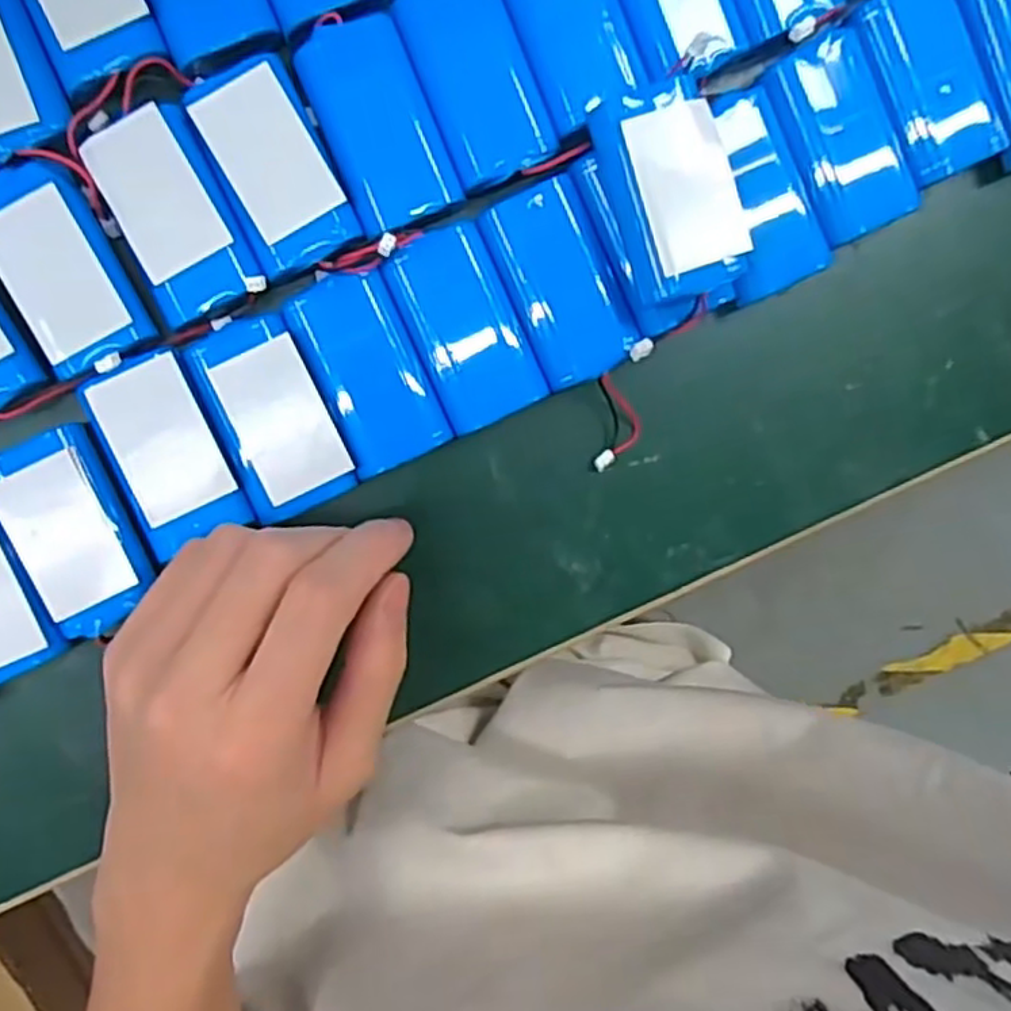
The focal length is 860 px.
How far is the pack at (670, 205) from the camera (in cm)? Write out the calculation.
Edges: (641, 91), (704, 295)
Real span ≈ 7.2 cm
Apparent span = √((704 - 641)² + (295 - 91)²) = 214 px
Distance = focal length × real span / apparent span = 860 × 7.2 / 214 = 28.9 cm
